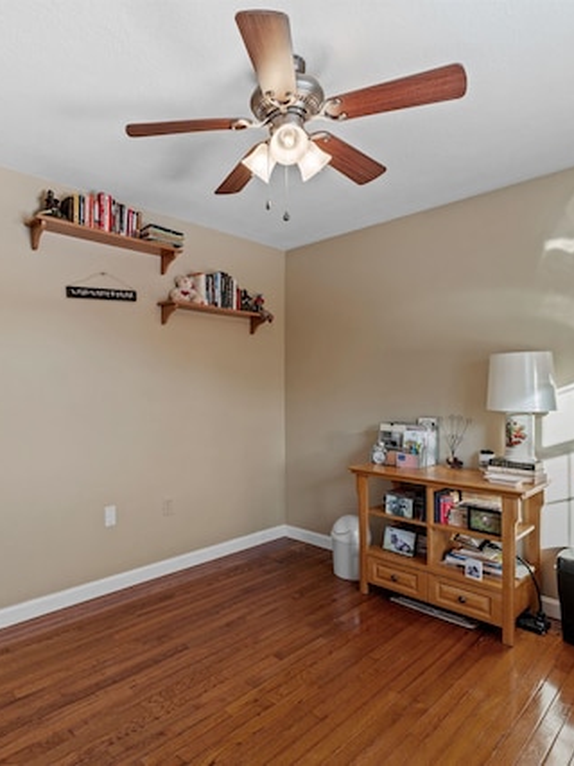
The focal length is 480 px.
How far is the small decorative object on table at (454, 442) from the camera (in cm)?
297.4
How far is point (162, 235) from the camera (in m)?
2.955
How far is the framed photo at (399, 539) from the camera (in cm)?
283.0
